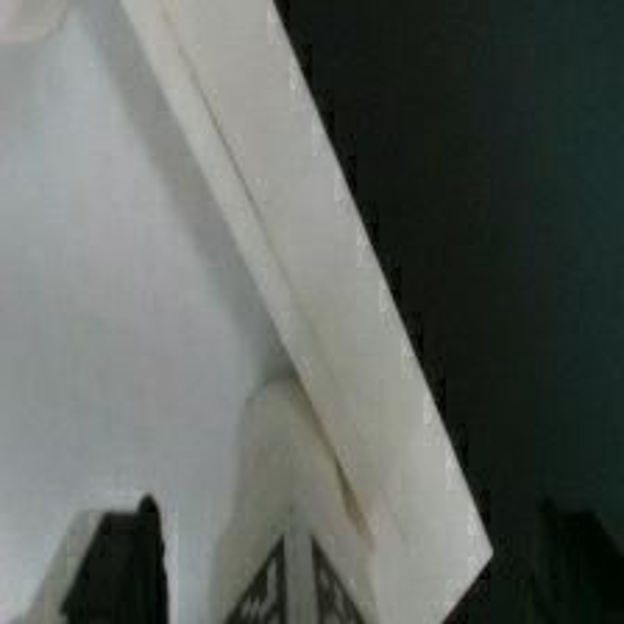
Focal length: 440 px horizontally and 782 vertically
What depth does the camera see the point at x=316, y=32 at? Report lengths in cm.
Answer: 13.2 cm
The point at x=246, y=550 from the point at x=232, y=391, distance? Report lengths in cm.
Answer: 4.5 cm
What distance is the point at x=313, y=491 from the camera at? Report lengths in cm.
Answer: 11.2 cm
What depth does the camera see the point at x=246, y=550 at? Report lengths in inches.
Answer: 4.2 in
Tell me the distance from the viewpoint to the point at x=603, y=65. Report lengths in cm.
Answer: 14.6 cm
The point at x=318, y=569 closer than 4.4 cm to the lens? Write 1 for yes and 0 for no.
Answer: 0
